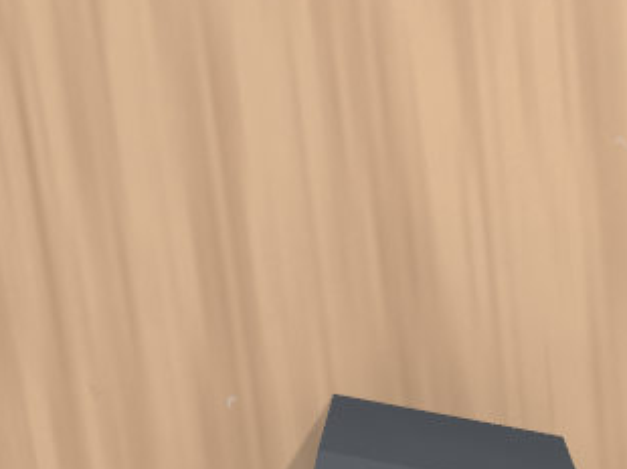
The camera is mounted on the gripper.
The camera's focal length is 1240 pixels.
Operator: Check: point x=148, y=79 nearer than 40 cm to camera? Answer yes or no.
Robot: yes
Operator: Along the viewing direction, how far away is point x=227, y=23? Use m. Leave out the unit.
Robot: 0.201
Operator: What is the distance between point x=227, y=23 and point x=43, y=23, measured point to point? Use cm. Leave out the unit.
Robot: 3.0
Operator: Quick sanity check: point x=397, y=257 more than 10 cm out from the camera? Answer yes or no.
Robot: yes
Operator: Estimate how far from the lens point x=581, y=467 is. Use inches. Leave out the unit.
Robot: 8.1
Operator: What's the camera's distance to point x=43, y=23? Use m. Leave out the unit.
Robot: 0.204
